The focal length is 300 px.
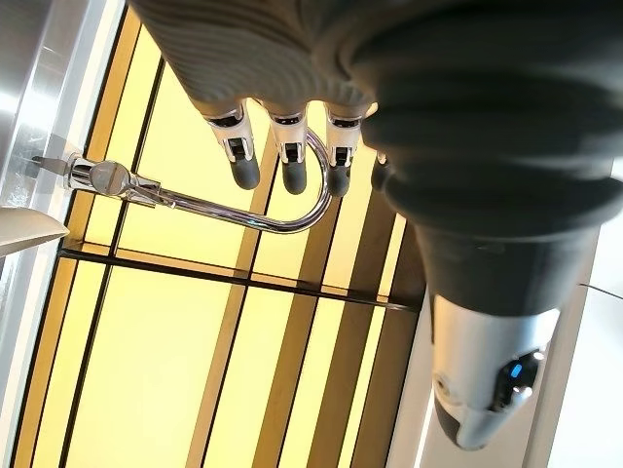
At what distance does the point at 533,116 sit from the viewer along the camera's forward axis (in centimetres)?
4.7

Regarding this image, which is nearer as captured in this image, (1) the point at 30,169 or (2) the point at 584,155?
(2) the point at 584,155

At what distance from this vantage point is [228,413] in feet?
2.693

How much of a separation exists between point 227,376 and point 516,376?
2.771ft

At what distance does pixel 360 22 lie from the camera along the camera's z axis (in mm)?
52

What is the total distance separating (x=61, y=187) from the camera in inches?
17.10

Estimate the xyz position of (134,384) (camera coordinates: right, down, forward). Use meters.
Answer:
(-0.433, 0.313, 0.722)

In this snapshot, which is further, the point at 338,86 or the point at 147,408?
the point at 147,408

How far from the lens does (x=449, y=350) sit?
0.076 m

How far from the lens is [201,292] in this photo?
29.78 inches

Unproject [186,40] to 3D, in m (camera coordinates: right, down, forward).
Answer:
(-0.031, -0.050, 0.073)

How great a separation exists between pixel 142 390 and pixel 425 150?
2.873ft

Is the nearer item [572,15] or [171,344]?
[572,15]

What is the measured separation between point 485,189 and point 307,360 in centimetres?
87.5

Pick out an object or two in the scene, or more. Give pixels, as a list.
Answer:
- curved faucet (214,209)

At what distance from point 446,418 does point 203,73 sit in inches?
4.54

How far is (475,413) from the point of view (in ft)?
0.253

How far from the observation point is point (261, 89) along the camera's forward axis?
0.281 ft
